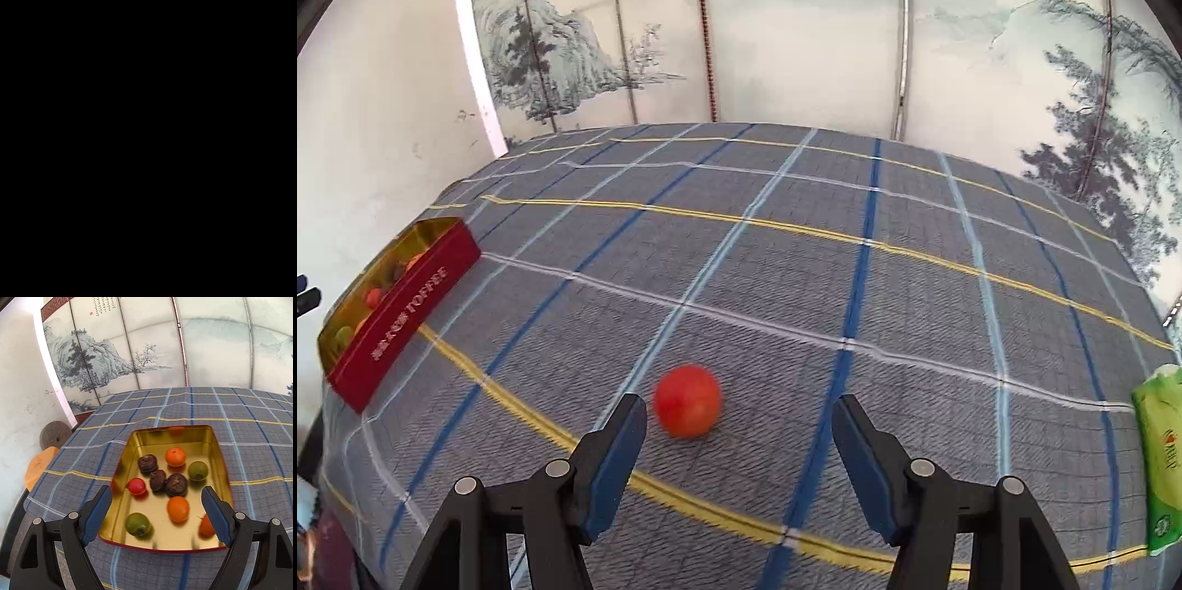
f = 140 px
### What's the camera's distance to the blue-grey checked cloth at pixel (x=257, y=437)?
roughly 27.4 centimetres

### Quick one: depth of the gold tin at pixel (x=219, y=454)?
roughly 21.2 centimetres

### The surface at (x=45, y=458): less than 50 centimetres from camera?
nope

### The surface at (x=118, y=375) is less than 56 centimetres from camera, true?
nope

